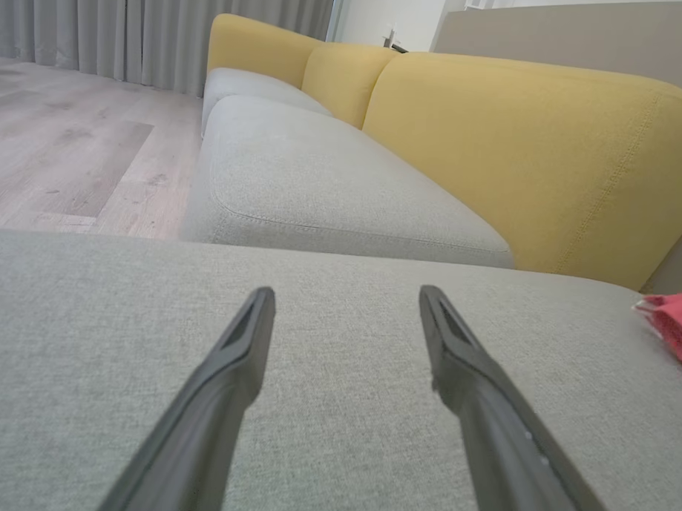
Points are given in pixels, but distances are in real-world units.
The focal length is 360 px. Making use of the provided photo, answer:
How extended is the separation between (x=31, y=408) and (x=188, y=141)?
196.4 centimetres

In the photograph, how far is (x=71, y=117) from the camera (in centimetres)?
171.0

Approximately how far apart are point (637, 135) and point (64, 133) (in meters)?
1.913

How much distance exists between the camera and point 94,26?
268.4 cm

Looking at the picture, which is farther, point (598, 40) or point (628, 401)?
point (598, 40)

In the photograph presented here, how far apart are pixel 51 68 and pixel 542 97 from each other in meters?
3.316

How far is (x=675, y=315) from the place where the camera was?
1.006ft

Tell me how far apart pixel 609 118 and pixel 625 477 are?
63.2 cm

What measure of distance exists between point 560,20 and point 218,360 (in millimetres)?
1368

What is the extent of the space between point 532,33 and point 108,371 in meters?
1.421

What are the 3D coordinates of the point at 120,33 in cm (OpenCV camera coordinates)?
(-167.3, -168.8, 274.5)

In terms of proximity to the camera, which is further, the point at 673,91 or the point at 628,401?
the point at 673,91

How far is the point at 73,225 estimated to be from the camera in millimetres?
923

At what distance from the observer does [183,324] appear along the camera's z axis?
0.199 meters

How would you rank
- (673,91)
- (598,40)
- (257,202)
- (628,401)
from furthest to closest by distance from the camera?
(598,40) > (673,91) > (257,202) > (628,401)

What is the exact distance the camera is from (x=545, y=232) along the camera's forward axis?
679 millimetres

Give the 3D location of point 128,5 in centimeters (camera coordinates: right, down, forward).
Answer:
(-158.1, -186.0, 267.9)

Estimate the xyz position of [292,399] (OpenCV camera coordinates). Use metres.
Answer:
(-0.023, 0.069, 0.170)

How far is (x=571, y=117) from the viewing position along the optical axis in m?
0.662

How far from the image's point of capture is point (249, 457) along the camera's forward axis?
0.140 metres

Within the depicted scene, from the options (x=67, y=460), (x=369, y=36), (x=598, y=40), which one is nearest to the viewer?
(x=67, y=460)

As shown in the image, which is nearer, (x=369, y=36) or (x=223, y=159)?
(x=223, y=159)

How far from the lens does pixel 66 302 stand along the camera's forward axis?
0.193 metres
